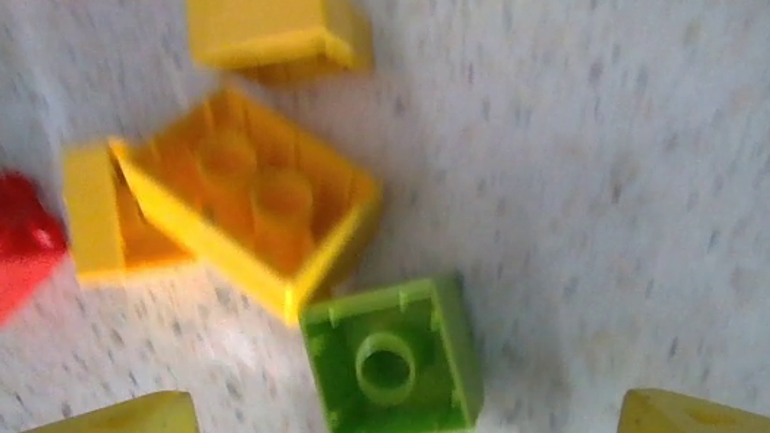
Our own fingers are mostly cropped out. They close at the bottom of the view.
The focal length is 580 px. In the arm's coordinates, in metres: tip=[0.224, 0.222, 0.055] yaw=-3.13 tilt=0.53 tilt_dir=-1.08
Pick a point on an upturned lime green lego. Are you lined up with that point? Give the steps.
Upturned lime green lego: pixel (389, 363)
Where the gripper would land: (442, 372)
Offset right in the picture: about -0.012 m
Offset up in the picture: about 0.000 m
Picture right, in the arm's axes = (cos(yaw), sin(yaw)) = (cos(-3.13), sin(-3.13)) = (-1.000, -0.012)
Picture up, in the arm's axes = (-sin(yaw), cos(yaw)) = (0.012, -1.000)
Move = offset right * picture right + offset up * picture up = -0.012 * (-1.000, -0.012) + 0.000 * (0.012, -1.000) = (0.012, 0.000) m
Goal = tip + move = (0.224, 0.222) + (0.012, 0.000) = (0.236, 0.222) m
Length of the move = sqrt(0.012^2 + 0.000^2) = 0.012 m
Lined up (within 0.02 m)? 0.012 < 0.02, so yes
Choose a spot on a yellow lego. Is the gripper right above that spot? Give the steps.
Yellow lego: pixel (250, 201)
Where the gripper would land: (442, 372)
Offset right in the picture: about -0.040 m
Offset up in the picture: about 0.036 m
Picture right, in the arm's axes = (cos(yaw), sin(yaw)) = (cos(-3.13), sin(-3.13)) = (-1.000, -0.012)
Picture up, in the arm's axes = (-sin(yaw), cos(yaw)) = (0.012, -1.000)
Move = offset right * picture right + offset up * picture up = -0.040 * (-1.000, -0.012) + 0.036 * (0.012, -1.000) = (0.040, -0.036) m
Goal = tip + move = (0.224, 0.222) + (0.040, -0.036) = (0.264, 0.186) m
Length of the move = sqrt(0.040^2 + (-0.036)^2) = 0.054 m
Lined up (within 0.02 m)? 0.054 >= 0.02, so no
